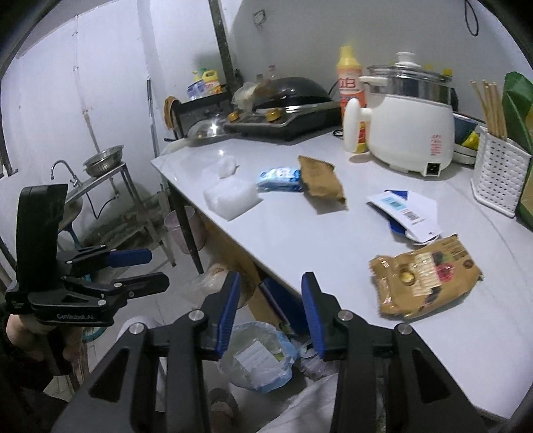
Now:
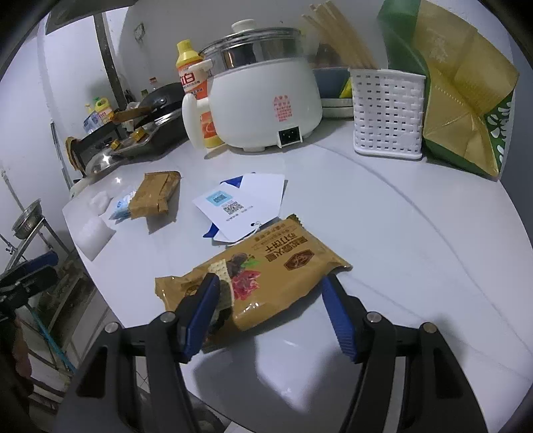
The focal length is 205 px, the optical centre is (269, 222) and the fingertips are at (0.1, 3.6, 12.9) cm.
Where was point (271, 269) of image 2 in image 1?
[457, 266]
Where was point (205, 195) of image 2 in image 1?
[377, 197]
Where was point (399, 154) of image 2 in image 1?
[502, 209]
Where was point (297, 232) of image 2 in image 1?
[462, 247]
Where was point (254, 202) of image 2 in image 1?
[425, 216]
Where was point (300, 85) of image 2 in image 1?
[448, 130]
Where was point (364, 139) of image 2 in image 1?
[484, 190]
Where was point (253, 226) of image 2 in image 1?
[431, 234]
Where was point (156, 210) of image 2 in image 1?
[334, 194]
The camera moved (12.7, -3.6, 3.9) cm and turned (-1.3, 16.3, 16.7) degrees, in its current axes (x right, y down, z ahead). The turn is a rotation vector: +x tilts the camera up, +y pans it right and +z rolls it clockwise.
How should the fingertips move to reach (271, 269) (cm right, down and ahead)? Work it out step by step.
Same point in image 1: (457, 266)
Lens distortion: too large to triangulate
Depth ≈ 12.1 cm
Right of the camera = (x - centre x) · depth / focal length = (271 - 269) · 12.1 / 205 = 0.1 cm
Down from the camera = (y - centre y) · depth / focal length = (269 - 222) · 12.1 / 205 = 2.8 cm
Offset = (right, down, depth) - fingertips = (0.1, 2.8, 12.1) - (0.1, 3.6, 12.9) = (0.0, -0.8, -0.8) cm
If I closed now, would that point be between the fingertips? maybe
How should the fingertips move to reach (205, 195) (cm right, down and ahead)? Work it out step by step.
Same point in image 1: (377, 197)
Lens distortion: too large to triangulate
Depth ≈ 23.3 cm
Right of the camera ≈ -7.6 cm
Down from the camera ≈ -3.3 cm
Offset = (right, down, depth) - fingertips = (-7.6, -3.3, 23.3) - (0.1, 3.6, 12.9) = (-7.7, -6.9, 10.4) cm
If I closed now, would that point be between the fingertips? no
